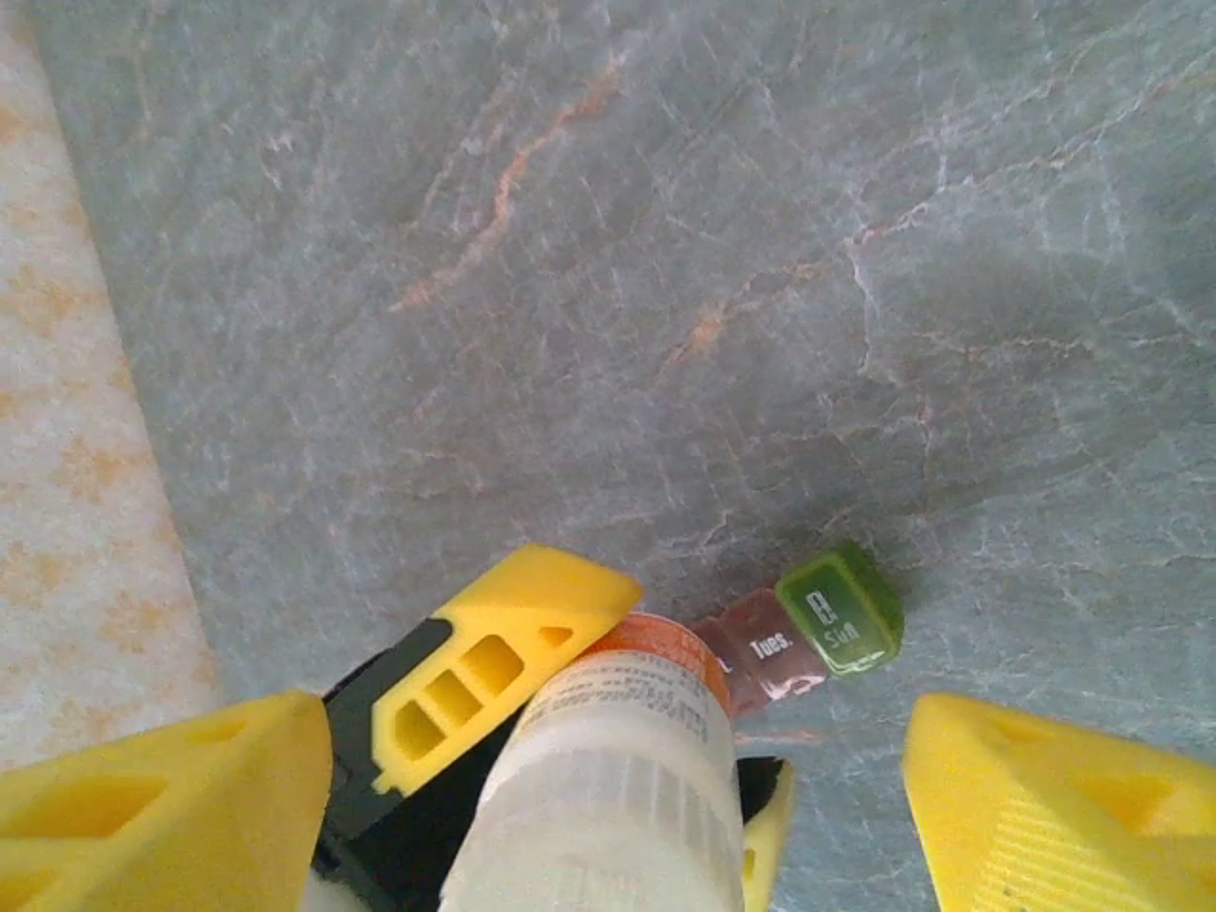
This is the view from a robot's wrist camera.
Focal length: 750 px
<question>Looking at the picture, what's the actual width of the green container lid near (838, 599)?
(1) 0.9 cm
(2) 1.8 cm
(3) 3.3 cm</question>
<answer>3</answer>
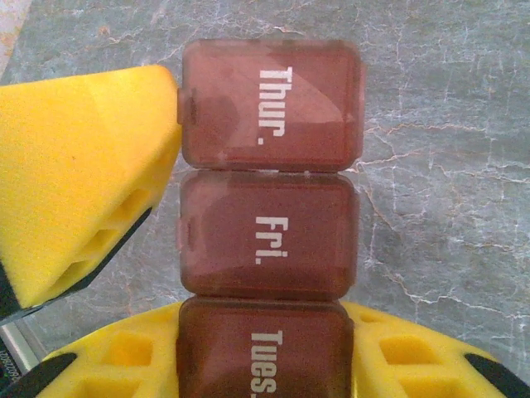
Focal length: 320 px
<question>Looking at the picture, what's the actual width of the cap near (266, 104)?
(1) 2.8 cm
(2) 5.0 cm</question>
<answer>1</answer>
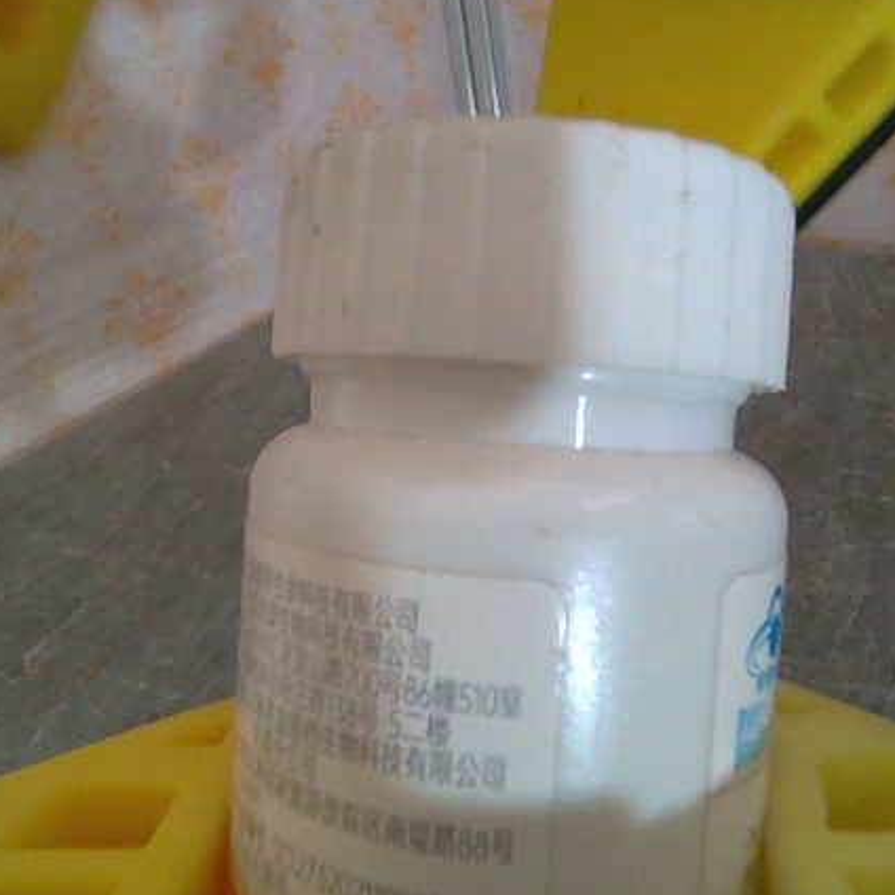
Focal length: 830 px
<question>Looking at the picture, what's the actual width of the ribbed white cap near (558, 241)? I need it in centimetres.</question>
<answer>1.5 cm</answer>
